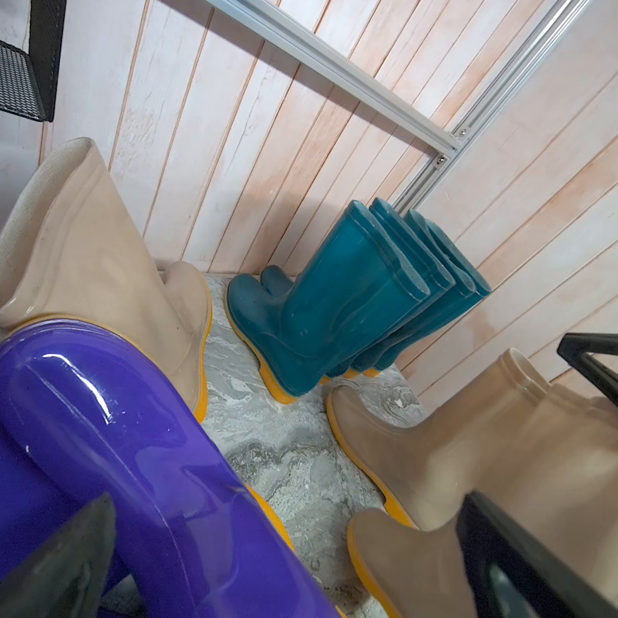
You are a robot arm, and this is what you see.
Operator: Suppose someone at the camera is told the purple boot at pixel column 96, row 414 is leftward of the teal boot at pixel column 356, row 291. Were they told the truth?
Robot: yes
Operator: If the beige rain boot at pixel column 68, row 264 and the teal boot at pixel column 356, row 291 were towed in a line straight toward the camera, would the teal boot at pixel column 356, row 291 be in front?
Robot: no
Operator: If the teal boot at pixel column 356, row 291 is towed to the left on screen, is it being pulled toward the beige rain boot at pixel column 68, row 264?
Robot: yes
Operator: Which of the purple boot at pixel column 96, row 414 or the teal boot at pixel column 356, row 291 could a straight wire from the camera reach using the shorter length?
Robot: the purple boot
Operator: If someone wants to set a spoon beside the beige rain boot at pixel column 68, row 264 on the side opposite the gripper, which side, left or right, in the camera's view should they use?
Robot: left
